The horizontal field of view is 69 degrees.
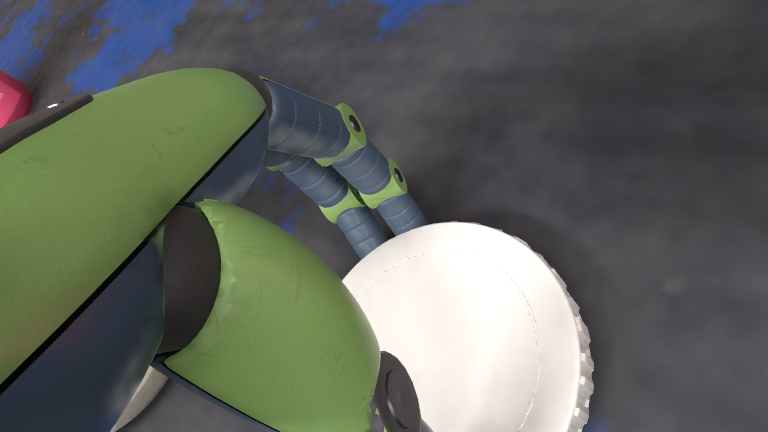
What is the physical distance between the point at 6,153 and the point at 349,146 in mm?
116

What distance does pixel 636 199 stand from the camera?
18.8 cm

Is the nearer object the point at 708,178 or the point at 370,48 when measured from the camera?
the point at 708,178

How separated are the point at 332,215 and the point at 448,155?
0.195 ft

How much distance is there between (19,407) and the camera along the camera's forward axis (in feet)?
0.174

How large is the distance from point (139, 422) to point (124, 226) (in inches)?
9.27

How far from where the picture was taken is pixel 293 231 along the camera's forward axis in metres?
0.272

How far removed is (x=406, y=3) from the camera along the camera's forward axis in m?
0.310

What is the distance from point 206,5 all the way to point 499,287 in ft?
1.257

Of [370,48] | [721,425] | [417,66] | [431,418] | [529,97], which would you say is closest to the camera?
[721,425]

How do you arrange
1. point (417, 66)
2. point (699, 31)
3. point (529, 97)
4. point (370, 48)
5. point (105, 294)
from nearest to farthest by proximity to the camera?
point (105, 294) → point (699, 31) → point (529, 97) → point (417, 66) → point (370, 48)

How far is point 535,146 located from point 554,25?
0.206ft

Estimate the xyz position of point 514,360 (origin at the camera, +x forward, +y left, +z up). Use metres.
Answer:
(0.169, -0.039, -0.044)

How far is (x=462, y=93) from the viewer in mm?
254

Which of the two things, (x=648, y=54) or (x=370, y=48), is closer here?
(x=648, y=54)

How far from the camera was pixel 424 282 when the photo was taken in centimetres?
19.8

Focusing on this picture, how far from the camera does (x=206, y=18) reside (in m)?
0.445

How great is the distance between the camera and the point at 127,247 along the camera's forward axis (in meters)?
0.068

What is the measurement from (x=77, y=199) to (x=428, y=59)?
9.13 inches

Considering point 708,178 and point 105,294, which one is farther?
point 708,178

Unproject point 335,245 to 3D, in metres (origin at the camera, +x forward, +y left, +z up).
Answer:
(0.252, 0.022, -0.013)

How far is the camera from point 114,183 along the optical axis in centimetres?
7.2

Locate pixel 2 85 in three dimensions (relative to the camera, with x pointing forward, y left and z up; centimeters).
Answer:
(55.1, 37.6, 12.9)
